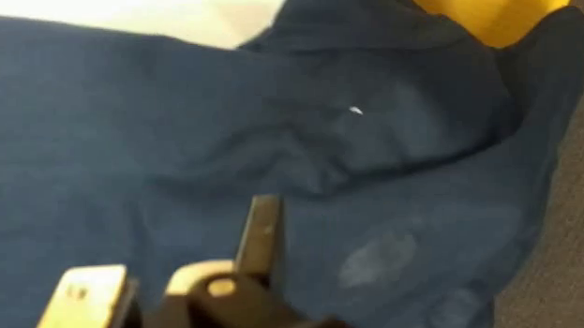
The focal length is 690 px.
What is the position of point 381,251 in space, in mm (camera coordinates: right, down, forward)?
(39, 37, 293)

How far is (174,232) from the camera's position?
0.301 m

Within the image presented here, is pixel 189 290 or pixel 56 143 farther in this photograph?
pixel 56 143

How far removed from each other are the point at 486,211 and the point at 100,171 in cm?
16.3

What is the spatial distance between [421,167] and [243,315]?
190 millimetres

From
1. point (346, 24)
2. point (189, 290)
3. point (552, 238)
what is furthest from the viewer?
point (552, 238)

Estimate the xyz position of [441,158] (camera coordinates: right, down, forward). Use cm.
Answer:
(6.3, -0.2, 28.4)

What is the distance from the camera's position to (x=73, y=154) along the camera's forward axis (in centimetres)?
29.7

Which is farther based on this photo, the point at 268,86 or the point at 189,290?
the point at 268,86

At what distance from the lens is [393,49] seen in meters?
0.281

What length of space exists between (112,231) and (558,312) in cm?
133.8

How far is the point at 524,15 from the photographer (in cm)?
43.4

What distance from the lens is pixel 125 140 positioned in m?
0.292

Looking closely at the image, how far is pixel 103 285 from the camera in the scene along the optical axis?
116 millimetres

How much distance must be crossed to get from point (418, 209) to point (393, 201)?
0.011 m

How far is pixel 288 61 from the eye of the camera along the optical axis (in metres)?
0.283

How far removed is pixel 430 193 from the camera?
0.280 metres
